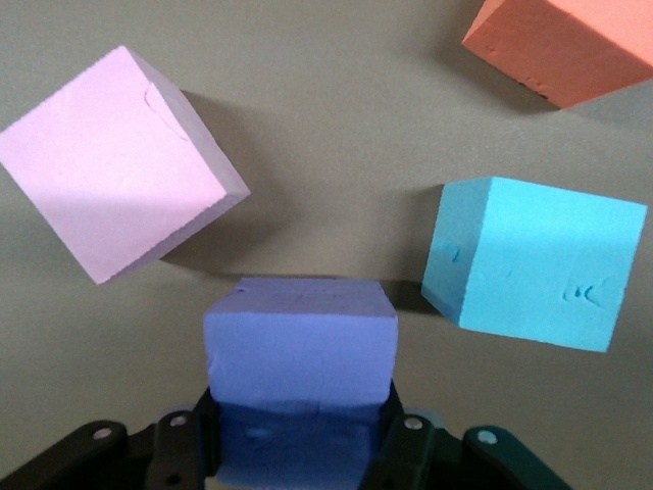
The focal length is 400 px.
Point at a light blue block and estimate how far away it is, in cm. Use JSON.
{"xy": [532, 259], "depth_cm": 14.7}
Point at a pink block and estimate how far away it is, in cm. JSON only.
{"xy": [116, 160], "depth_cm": 13.9}
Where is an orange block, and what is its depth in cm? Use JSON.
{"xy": [576, 51], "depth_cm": 15.1}
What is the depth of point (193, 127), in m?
0.16
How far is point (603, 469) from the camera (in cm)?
22.3
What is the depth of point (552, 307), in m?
0.15
